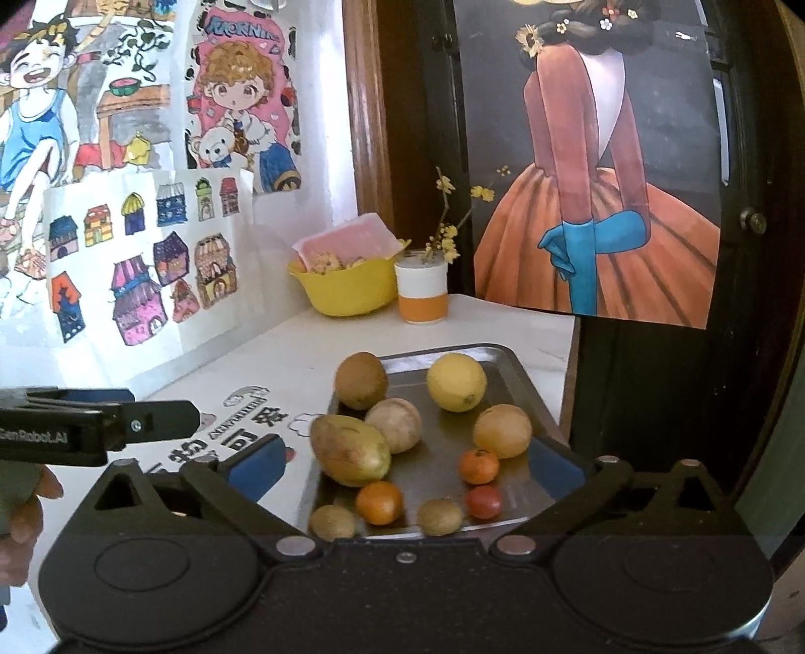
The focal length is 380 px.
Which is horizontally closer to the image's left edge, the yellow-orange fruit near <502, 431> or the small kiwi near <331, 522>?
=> The small kiwi
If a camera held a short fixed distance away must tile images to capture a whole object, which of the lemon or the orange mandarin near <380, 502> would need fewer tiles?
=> The orange mandarin
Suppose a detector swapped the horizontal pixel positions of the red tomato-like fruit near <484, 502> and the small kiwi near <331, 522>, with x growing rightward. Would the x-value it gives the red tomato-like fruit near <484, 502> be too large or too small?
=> Too small
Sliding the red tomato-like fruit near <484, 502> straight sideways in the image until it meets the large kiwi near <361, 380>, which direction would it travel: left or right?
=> Left
